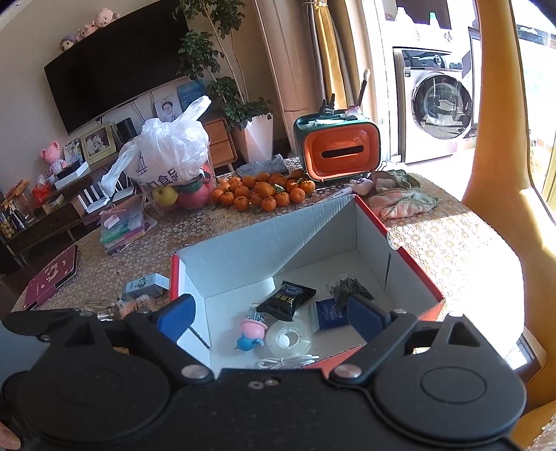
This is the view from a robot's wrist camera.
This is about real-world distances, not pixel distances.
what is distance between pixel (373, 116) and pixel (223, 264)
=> 1456mm.
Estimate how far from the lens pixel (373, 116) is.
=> 1391mm.
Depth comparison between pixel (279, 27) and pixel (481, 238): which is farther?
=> Pixel (279, 27).
